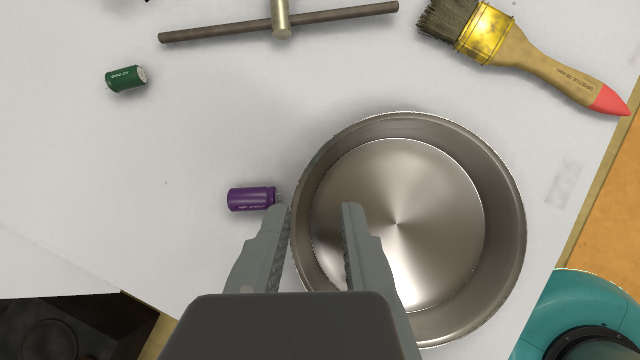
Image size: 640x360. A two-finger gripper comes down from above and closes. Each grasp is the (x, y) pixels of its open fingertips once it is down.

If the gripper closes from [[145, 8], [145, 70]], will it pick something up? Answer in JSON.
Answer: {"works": false, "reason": "finger_hits_object"}

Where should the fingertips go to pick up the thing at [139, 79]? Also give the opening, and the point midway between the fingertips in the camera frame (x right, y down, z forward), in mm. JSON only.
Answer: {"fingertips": [[123, 60], [136, 104]], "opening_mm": 38, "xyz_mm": [-150, -78, 246]}

